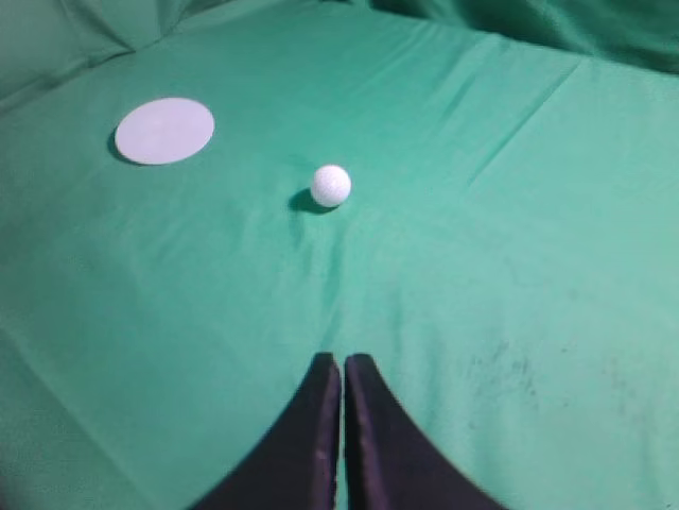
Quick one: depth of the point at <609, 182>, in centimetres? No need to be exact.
51

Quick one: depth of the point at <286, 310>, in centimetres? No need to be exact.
45

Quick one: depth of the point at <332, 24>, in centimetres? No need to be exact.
83

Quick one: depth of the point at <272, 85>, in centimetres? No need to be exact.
72

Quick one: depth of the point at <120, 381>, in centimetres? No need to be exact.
41

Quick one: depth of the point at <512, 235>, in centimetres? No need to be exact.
48

